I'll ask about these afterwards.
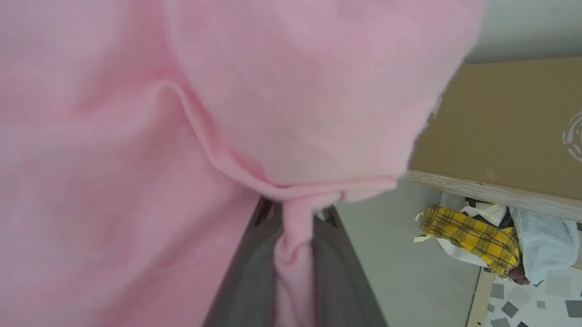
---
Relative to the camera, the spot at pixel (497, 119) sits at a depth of 523 millimetres.
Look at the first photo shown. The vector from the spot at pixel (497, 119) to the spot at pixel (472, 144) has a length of 63 millimetres.
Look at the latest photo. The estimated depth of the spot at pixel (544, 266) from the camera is 795 millimetres.
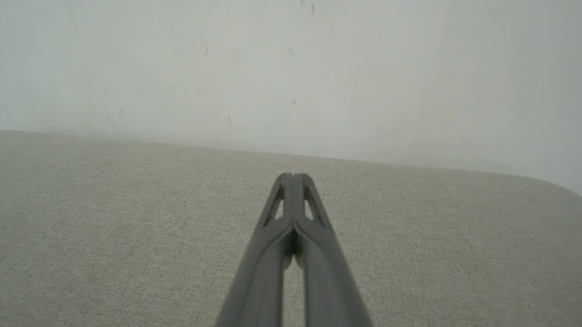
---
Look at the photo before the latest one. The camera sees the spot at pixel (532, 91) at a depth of 483 millimetres.
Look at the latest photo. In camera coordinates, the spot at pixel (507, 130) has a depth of 479 millimetres.
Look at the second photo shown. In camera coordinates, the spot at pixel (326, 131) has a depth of 539 millimetres.
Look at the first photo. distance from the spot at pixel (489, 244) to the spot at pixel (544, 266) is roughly 152 millimetres
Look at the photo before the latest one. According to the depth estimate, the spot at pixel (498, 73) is 538 millimetres from the camera.
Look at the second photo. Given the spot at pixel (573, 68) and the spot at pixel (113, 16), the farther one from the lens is the spot at pixel (113, 16).
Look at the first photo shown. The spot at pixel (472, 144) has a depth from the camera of 556 millimetres.
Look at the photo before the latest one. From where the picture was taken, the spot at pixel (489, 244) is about 827 millimetres away.
